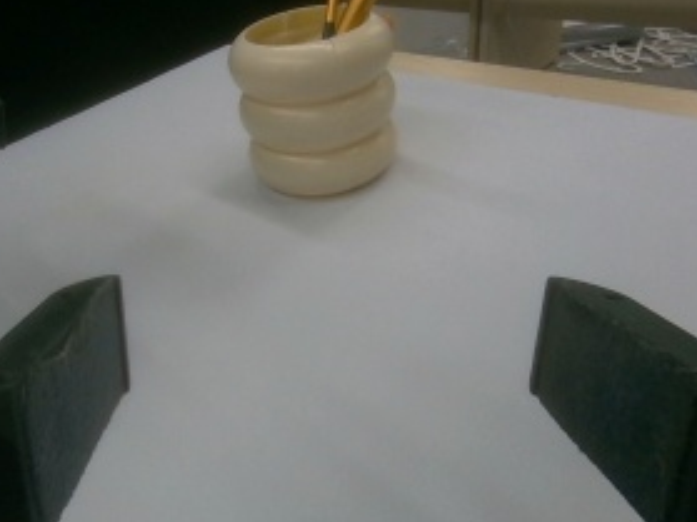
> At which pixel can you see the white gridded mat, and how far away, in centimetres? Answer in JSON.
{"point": null, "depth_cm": null}
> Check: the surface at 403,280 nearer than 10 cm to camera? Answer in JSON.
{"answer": false}
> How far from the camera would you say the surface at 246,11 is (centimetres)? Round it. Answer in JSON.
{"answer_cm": 65}
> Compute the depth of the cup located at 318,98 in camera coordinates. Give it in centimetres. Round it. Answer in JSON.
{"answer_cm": 31}
